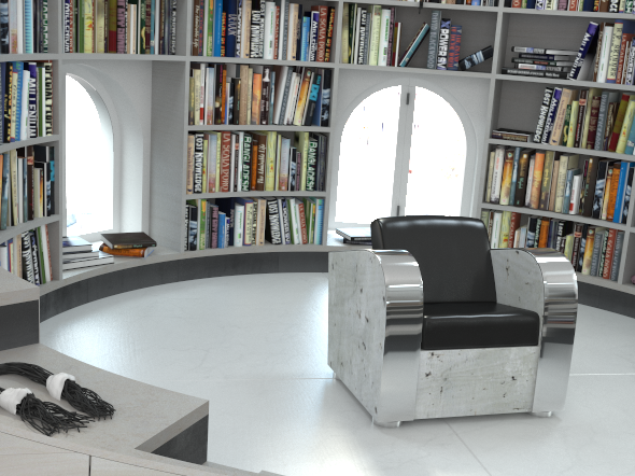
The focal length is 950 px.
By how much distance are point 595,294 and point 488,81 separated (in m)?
1.49

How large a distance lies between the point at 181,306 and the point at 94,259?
20.8 inches

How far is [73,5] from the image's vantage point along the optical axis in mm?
4722

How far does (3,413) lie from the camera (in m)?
2.32

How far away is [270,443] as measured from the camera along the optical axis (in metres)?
3.46

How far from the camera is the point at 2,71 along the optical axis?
417 cm

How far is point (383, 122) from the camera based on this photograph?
103 feet

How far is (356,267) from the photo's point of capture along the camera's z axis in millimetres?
3849

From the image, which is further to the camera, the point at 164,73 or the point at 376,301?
the point at 164,73

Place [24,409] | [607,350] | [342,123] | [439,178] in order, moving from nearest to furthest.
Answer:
1. [24,409]
2. [607,350]
3. [342,123]
4. [439,178]

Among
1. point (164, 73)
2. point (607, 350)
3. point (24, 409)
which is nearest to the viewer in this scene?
point (24, 409)

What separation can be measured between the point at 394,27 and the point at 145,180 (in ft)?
5.71

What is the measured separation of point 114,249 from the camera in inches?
209

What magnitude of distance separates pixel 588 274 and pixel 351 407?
7.72ft

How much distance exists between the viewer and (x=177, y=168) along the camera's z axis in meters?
5.45

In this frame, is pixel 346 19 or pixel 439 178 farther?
pixel 439 178

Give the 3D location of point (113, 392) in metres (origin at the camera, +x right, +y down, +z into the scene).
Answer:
(-0.54, 0.41, 2.49)

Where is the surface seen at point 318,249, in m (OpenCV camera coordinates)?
(0.00, 0.07, 5.93)

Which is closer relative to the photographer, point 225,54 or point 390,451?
point 390,451

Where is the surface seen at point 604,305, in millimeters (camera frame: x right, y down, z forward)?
(1667, 392, 5530)

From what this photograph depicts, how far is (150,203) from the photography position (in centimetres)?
570

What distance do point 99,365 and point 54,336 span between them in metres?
0.45

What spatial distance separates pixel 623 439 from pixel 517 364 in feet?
1.65
